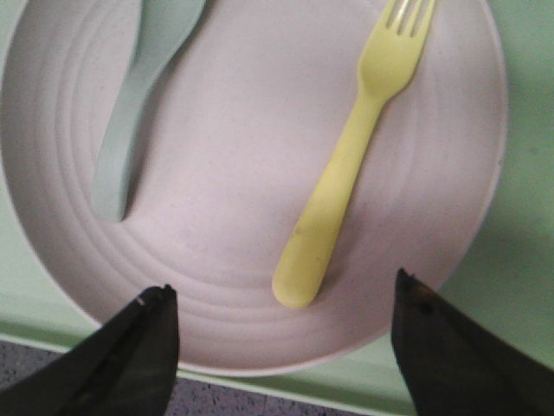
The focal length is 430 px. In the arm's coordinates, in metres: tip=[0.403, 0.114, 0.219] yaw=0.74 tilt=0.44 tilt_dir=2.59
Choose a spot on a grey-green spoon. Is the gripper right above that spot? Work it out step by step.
Grey-green spoon: at (143, 96)
Spot straight below the gripper: (307, 276)
Offset right in the image ≈ -0.080 m
Offset up in the image ≈ 0.089 m
Image right, in the arm's axes = (cos(yaw), sin(yaw)) = (cos(0.74), sin(0.74)) = (0.738, 0.674)
Image up, in the arm's axes = (-sin(yaw), cos(yaw)) = (-0.674, 0.738)
Move = offset right · image right + offset up · image up = -0.080 · (0.738, 0.674) + 0.089 · (-0.674, 0.738) = (-0.119, 0.012) m
Target = tip + move = (0.403, 0.114) + (-0.119, 0.012) = (0.284, 0.126) m
Distance to move = √((-0.119)² + 0.012²) = 0.120 m
Lined up (within 0.02 m)? 0.120 ≥ 0.02, so no
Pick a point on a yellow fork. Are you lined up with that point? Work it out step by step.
Yellow fork: at (351, 156)
Spot straight below the gripper: (307, 276)
Offset right in the image ≈ 0.022 m
Offset up in the image ≈ 0.056 m
Image right, in the arm's axes = (cos(yaw), sin(yaw)) = (cos(0.74), sin(0.74)) = (0.738, 0.674)
Image up, in the arm's axes = (-sin(yaw), cos(yaw)) = (-0.674, 0.738)
Move = offset right · image right + offset up · image up = 0.022 · (0.738, 0.674) + 0.056 · (-0.674, 0.738) = (-0.022, 0.056) m
Target = tip + move = (0.403, 0.114) + (-0.022, 0.056) = (0.381, 0.170) m
Distance to move = √((-0.022)² + 0.056²) = 0.060 m
Lined up (within 0.02 m)? 0.060 ≥ 0.02, so no
